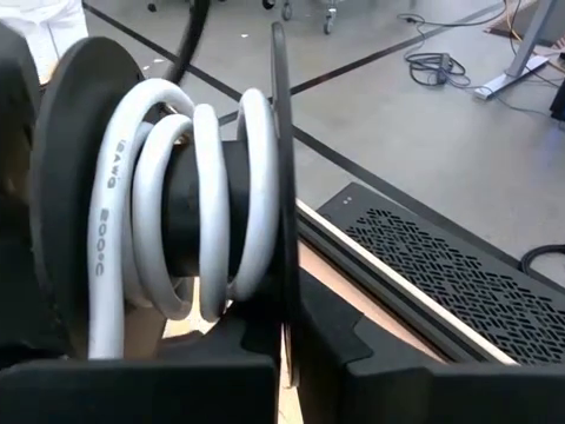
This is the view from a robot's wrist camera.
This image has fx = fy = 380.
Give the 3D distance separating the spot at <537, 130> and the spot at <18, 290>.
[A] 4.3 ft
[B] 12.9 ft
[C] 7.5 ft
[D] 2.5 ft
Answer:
C
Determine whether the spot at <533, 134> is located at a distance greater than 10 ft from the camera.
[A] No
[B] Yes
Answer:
A
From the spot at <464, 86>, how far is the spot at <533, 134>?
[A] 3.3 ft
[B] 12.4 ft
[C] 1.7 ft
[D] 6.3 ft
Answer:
C
